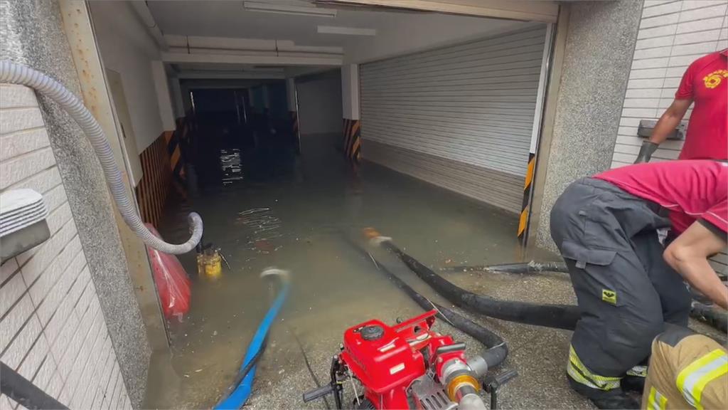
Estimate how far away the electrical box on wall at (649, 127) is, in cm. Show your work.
Opposite edges: (637, 128), (685, 130)
Actual span ≈ 35.1 cm
Apparent span = sqrt((685 - 637)^2 + (130 - 128)^2) = 48 px
Focal length ≈ 340 px
Distance = focal length * actual span / apparent span = 340 * 35.1 / 48 = 248.6 cm
